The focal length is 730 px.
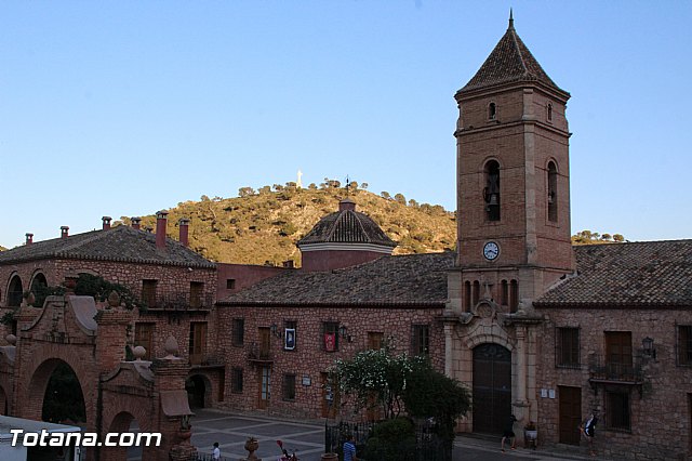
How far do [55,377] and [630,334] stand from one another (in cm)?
1952

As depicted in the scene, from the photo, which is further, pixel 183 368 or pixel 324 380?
pixel 324 380

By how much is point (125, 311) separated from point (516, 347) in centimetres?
1452

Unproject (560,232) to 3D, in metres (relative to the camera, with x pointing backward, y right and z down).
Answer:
(-28.30, 8.28, 0.06)

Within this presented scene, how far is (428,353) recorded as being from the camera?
2945 centimetres

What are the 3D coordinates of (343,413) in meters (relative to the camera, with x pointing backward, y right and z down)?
(-31.80, -0.12, 7.95)

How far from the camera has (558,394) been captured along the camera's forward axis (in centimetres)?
2578

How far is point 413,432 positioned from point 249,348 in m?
16.0

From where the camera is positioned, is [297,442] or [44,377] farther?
[297,442]

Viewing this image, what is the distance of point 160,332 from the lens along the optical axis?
120 ft

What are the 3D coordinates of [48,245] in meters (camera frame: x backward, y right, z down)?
(-40.22, -16.34, 0.80)

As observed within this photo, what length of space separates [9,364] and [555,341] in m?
17.9

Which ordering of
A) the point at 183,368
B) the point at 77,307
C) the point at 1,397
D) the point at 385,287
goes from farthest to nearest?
1. the point at 385,287
2. the point at 1,397
3. the point at 77,307
4. the point at 183,368

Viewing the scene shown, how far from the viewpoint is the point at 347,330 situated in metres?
32.4

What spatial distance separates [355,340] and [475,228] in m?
7.69

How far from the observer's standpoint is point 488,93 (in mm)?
28312

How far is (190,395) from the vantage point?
126ft

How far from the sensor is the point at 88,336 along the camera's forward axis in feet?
60.3

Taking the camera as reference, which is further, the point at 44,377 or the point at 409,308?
the point at 409,308

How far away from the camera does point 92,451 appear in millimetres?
18312

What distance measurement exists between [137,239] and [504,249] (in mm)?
20226

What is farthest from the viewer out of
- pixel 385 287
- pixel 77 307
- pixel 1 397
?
pixel 385 287

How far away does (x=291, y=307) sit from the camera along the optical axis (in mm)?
35000
